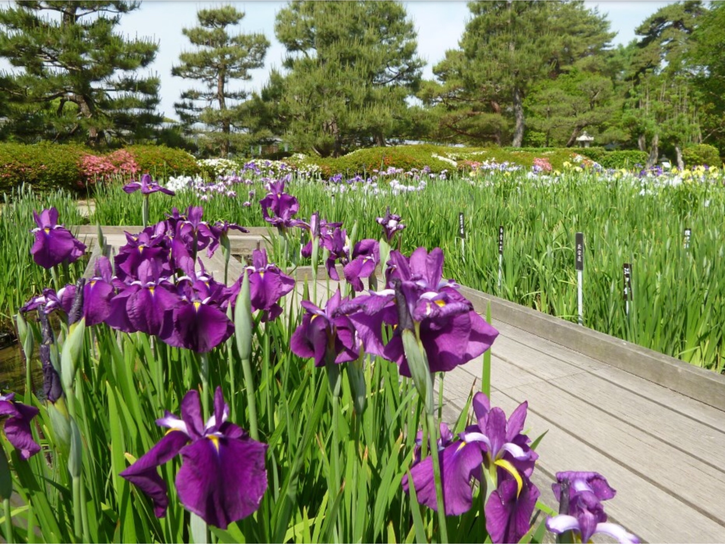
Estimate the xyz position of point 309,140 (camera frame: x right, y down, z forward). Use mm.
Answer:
(-2509, -6239, 26453)

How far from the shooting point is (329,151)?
2870cm

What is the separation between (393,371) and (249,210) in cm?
566

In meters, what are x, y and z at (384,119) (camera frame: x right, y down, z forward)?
(1.09, -7.45, 27.14)

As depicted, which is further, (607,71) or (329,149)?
(607,71)

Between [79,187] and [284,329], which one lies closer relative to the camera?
[284,329]

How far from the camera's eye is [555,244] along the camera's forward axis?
4016 millimetres

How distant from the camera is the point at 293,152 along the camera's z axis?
2783 cm

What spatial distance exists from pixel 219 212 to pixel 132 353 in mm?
5395

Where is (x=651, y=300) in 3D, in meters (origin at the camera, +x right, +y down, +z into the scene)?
(1.46, 0.14, 2.80)

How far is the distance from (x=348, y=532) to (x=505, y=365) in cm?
187

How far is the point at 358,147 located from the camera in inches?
1188

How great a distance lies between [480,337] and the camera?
90 centimetres

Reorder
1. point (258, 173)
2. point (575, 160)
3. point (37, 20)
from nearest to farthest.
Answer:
point (258, 173) → point (575, 160) → point (37, 20)

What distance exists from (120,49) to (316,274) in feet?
72.9

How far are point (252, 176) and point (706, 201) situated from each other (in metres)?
6.65

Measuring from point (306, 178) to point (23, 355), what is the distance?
6773mm

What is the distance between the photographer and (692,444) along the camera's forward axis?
2.03m

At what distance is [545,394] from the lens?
8.13 ft

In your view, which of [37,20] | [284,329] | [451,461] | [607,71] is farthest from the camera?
[607,71]

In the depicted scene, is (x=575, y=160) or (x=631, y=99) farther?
(x=631, y=99)

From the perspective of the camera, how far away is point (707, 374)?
2367mm

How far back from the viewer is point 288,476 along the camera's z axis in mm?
1017
